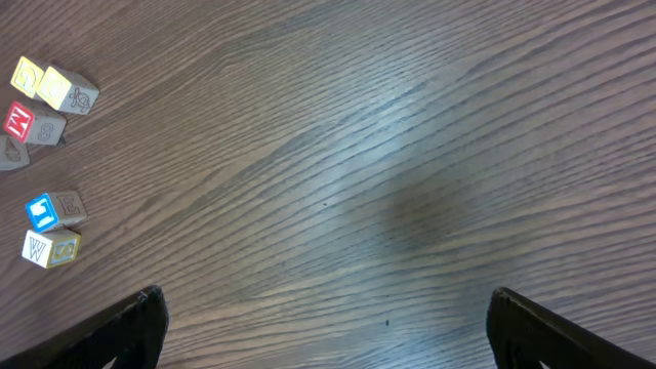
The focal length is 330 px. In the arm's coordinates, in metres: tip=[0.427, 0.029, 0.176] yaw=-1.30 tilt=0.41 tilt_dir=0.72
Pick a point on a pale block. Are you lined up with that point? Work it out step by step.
Pale block: pixel (35, 124)
Going straight down, the gripper lands at: (368, 213)
Error right in the picture ≈ -0.309 m
Error up in the picture ≈ 0.077 m
Picture right, in the arm's axes = (cos(yaw), sin(yaw)) = (cos(-1.30), sin(-1.30)) = (0.267, -0.964)
Picture up, in the arm's axes = (-sin(yaw), cos(yaw)) = (0.964, 0.267)
Move = error right × picture right + error up × picture up = -0.309 × (0.267, -0.964) + 0.077 × (0.964, 0.267) = (-0.008, 0.318) m
New position = tip + move = (0.427, 0.029) + (-0.008, 0.318) = (0.419, 0.347) m
Distance to move = √((-0.008)² + 0.318²) = 0.318 m
Lined up (within 0.02 m)? 0.318 ≥ 0.02, so no
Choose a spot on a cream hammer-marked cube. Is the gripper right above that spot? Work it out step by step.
Cream hammer-marked cube: pixel (31, 68)
Going straight down, the gripper lands at: (368, 213)
Error right in the picture ≈ -0.305 m
Error up in the picture ≈ 0.128 m
Picture right, in the arm's axes = (cos(yaw), sin(yaw)) = (cos(-1.30), sin(-1.30)) = (0.267, -0.964)
Picture up, in the arm's axes = (-sin(yaw), cos(yaw)) = (0.964, 0.267)
Move = error right × picture right + error up × picture up = -0.305 × (0.267, -0.964) + 0.128 × (0.964, 0.267) = (0.042, 0.328) m
New position = tip + move = (0.427, 0.029) + (0.042, 0.328) = (0.469, 0.357) m
Distance to move = √(0.042² + 0.328²) = 0.331 m
Lined up (within 0.02 m)? 0.331 ≥ 0.02, so no
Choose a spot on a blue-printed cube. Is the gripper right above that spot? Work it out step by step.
Blue-printed cube: pixel (55, 210)
Going straight down, the gripper lands at: (368, 213)
Error right in the picture ≈ -0.286 m
Error up in the picture ≈ -0.003 m
Picture right, in the arm's axes = (cos(yaw), sin(yaw)) = (cos(-1.30), sin(-1.30)) = (0.267, -0.964)
Picture up, in the arm's axes = (-sin(yaw), cos(yaw)) = (0.964, 0.267)
Move = error right × picture right + error up × picture up = -0.286 × (0.267, -0.964) + (-0.003) × (0.964, 0.267) = (-0.079, 0.275) m
New position = tip + move = (0.427, 0.029) + (-0.079, 0.275) = (0.348, 0.304) m
Distance to move = √((-0.079)² + 0.275²) = 0.286 m
Lined up (within 0.02 m)? 0.286 ≥ 0.02, so no
